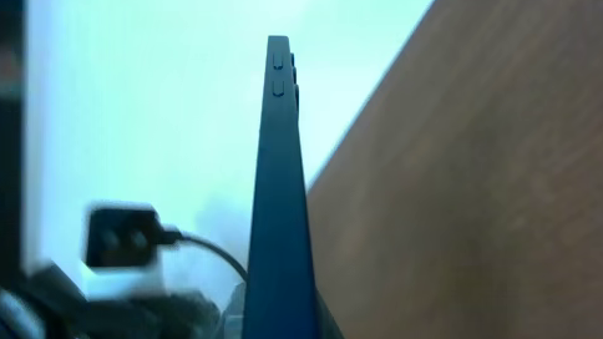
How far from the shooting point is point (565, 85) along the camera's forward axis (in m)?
0.288

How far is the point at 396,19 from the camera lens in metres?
0.455

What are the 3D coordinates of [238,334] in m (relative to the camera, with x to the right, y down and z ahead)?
(-0.011, 0.028, 0.068)

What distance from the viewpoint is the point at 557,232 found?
0.911 feet

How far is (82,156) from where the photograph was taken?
0.517 meters

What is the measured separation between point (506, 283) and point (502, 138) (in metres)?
0.110

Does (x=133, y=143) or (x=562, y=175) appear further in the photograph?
(x=133, y=143)

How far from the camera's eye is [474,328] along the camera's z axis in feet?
1.050

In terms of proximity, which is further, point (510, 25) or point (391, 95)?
point (391, 95)

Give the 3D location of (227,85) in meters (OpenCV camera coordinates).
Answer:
(-0.089, -0.100, 0.476)

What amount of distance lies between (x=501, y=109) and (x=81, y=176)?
0.513m

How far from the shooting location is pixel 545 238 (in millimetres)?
284

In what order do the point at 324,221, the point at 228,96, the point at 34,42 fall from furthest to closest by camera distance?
the point at 324,221
the point at 228,96
the point at 34,42

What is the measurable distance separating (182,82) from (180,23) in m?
0.075

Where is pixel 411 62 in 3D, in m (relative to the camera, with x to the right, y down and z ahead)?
(0.119, -0.115, 0.438)

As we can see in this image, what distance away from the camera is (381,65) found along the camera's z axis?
19.10 inches

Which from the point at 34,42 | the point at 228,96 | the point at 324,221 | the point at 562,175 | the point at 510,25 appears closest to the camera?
the point at 562,175

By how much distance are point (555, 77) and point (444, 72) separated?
4.36 inches

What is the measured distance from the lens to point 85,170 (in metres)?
0.534

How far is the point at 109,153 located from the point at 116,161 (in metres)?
0.016

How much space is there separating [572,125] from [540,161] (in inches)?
1.26

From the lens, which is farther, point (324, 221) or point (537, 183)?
point (324, 221)

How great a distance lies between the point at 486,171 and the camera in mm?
334
